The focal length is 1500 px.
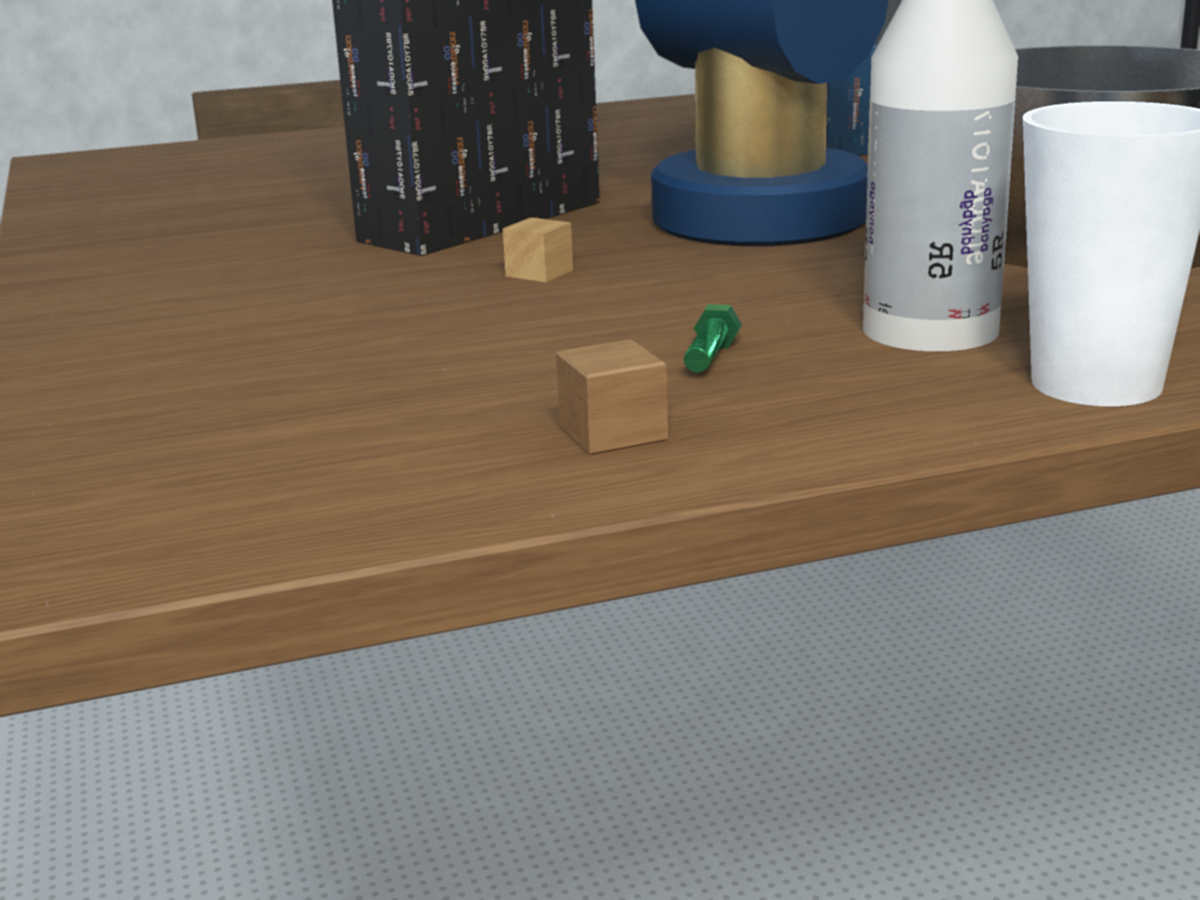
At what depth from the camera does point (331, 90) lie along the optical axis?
100.27 inches

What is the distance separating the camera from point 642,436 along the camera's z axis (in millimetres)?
593

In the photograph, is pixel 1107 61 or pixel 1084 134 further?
pixel 1107 61

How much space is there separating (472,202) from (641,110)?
444 millimetres

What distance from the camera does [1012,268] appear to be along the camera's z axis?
80.8cm

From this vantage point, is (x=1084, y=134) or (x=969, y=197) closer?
(x=1084, y=134)

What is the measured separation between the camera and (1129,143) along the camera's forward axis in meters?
0.566

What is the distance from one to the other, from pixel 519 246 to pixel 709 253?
0.374ft

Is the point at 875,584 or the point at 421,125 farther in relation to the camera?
the point at 875,584

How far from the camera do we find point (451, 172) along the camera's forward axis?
0.878 meters

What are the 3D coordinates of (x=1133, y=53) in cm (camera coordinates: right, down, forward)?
(31.8, -23.7, 89.7)

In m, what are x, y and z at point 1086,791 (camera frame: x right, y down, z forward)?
(0.513, 0.360, 1.585)

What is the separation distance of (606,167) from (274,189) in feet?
0.776

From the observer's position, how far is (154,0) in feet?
9.831

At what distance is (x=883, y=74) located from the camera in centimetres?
65.9

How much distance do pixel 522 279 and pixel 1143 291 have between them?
346 mm

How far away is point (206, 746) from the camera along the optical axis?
172.5cm

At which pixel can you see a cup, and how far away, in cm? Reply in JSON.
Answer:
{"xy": [1108, 244], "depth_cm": 58.6}
